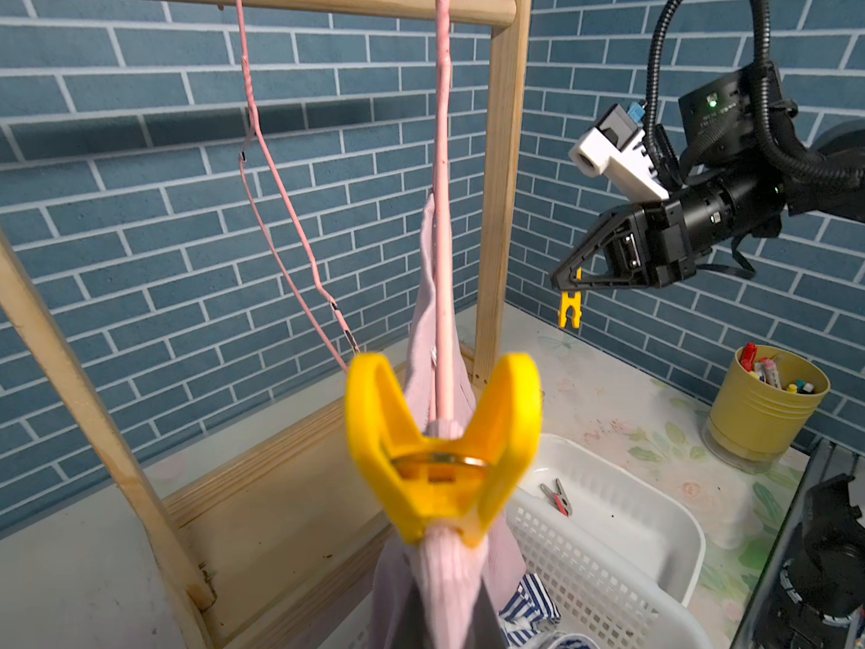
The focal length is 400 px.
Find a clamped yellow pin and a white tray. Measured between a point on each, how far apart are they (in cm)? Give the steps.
Clamped yellow pin: at (481, 463), depth: about 7.6 cm
White tray: at (621, 510), depth: about 57.1 cm
Difference in the image plane: about 32.4 cm
Depth difference = 57.1 - 7.6 = 49.5 cm
Distance = sqrt(difference in the image plane^2 + depth difference^2) = sqrt(32.4^2 + 49.5^2) = 59.2 cm
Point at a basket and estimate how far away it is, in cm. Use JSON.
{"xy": [617, 608], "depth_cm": 42.6}
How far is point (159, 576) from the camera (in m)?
0.50
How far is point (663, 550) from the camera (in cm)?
53.1
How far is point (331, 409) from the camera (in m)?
0.67
